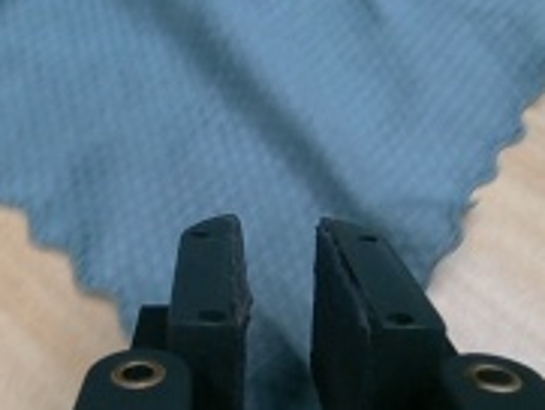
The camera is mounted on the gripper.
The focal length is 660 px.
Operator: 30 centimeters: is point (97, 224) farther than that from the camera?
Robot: No.
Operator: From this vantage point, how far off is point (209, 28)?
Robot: 15.5 centimeters.
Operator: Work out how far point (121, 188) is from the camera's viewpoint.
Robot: 13.2 centimeters.
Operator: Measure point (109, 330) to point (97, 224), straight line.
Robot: 2.2 centimeters.
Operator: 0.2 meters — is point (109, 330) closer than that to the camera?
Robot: Yes.
